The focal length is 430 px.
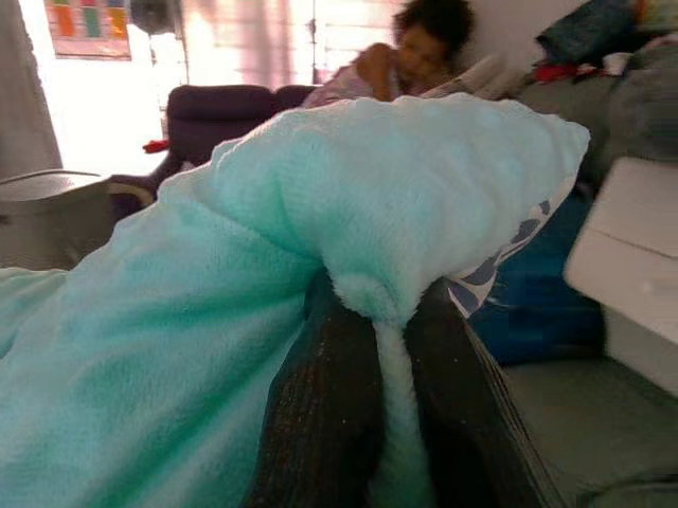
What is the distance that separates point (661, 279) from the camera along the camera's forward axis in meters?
0.513

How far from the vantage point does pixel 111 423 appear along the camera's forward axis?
73 mm

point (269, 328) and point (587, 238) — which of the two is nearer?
point (269, 328)

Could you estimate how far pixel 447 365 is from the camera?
0.061 metres

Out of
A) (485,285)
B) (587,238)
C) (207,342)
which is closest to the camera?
(207,342)

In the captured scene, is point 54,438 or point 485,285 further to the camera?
point 485,285

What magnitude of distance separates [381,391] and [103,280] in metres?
0.071

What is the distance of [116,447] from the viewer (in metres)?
0.071

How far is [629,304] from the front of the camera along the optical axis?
1.773 ft

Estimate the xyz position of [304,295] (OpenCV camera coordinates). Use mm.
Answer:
(-7, 9, 94)

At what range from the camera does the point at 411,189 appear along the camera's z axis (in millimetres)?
76

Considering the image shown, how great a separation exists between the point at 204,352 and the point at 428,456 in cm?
4.6

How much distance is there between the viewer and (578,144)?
0.453 ft

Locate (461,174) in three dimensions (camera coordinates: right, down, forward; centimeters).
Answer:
(2.6, -1.6, 8.7)

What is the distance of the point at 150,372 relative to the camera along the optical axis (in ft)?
0.261

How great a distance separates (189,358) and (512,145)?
0.094 meters

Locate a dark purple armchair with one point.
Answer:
[228, 111]

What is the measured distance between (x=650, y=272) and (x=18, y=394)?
2.076 feet
